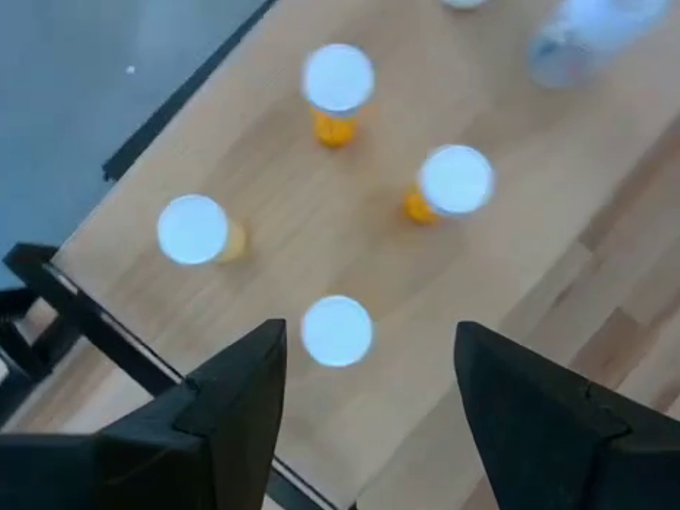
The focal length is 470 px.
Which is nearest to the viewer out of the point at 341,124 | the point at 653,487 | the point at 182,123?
the point at 653,487

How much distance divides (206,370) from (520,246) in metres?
0.199

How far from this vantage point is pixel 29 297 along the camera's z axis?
1.256 ft

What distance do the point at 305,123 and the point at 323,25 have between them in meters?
0.052

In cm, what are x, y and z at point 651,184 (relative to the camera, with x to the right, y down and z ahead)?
(26.0, -5.9, 39.3)

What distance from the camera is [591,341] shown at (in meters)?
0.387

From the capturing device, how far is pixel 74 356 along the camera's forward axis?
0.376 m

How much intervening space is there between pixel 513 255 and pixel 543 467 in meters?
0.179

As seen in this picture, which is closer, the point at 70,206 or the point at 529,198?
the point at 529,198

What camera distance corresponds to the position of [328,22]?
0.793 feet

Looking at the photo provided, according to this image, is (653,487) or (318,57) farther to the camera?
(318,57)

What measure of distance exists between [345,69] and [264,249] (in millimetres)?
97

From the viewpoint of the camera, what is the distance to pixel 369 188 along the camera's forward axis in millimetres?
238

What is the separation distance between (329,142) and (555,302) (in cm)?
25.6

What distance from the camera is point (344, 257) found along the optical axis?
9.34 inches

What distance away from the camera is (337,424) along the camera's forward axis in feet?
0.768

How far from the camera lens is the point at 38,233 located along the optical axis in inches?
42.53

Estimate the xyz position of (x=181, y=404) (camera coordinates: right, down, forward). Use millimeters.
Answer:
(-22, 21, 65)

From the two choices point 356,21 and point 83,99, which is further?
point 83,99

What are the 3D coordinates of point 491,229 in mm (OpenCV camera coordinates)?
(76, -13, 239)

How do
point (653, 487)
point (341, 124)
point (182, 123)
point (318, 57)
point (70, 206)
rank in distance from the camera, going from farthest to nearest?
point (70, 206) → point (182, 123) → point (341, 124) → point (318, 57) → point (653, 487)

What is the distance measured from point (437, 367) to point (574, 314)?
21.0 centimetres

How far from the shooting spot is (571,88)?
0.790 feet
